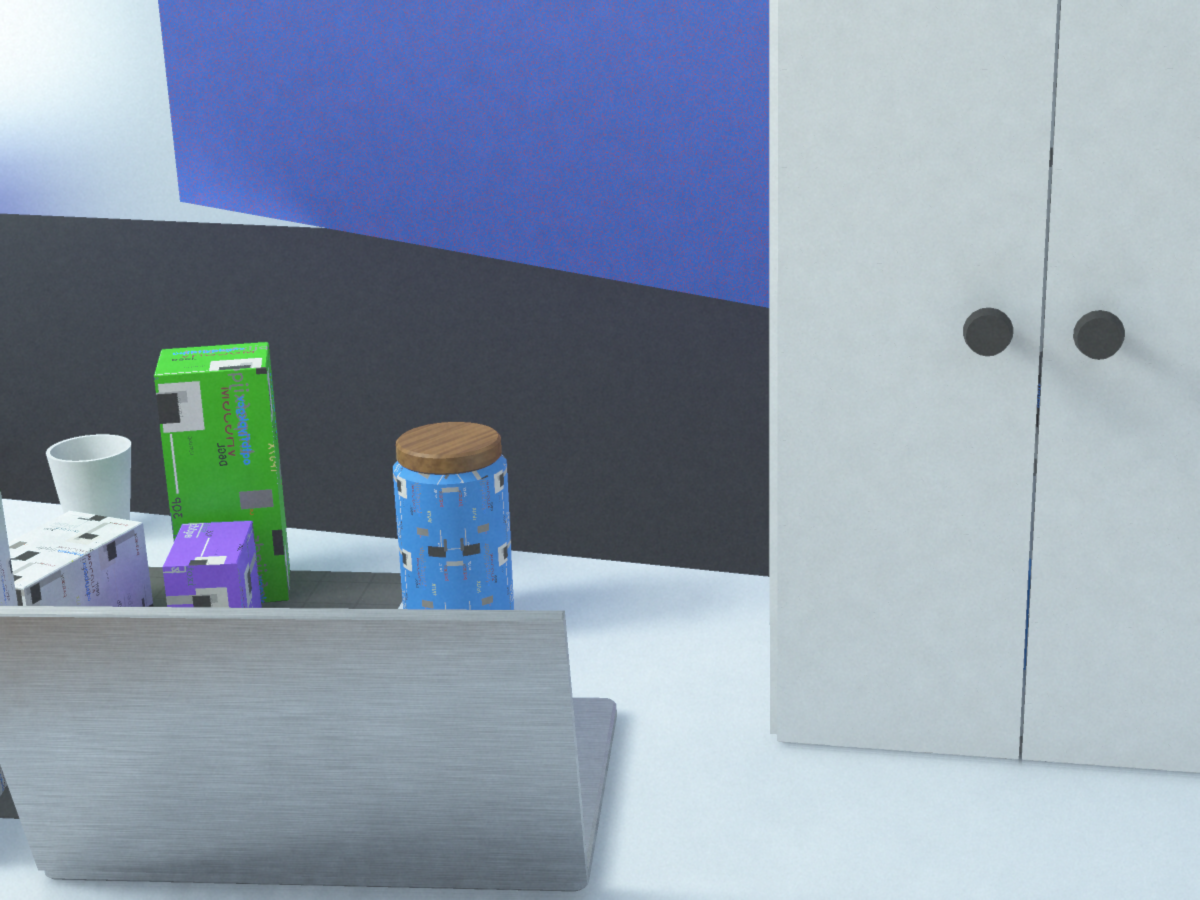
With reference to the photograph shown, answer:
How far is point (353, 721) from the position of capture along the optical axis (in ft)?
3.080

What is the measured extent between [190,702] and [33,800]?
12.8 cm

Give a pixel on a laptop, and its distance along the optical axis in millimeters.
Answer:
(302, 746), 953 millimeters

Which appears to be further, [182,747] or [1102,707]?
[1102,707]

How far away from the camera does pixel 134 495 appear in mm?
3820

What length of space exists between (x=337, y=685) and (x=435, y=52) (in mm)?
4935

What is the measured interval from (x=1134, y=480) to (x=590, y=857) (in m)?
0.379

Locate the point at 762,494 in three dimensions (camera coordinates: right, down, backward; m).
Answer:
(0.331, 0.091, -3.710)

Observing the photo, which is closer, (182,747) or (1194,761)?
(182,747)

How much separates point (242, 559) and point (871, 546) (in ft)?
1.526

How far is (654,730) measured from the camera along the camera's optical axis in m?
1.179

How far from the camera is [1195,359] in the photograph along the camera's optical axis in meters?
1.019

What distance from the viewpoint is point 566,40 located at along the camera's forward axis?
17.358 ft

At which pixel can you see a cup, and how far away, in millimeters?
(93, 474), 1478 millimeters

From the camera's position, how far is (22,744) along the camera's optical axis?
968 millimetres

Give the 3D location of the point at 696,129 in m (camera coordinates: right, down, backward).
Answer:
(0.269, -0.892, -5.068)

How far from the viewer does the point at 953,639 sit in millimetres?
1106

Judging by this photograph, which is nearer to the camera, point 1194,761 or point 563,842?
point 563,842

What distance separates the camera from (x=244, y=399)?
1.333 metres
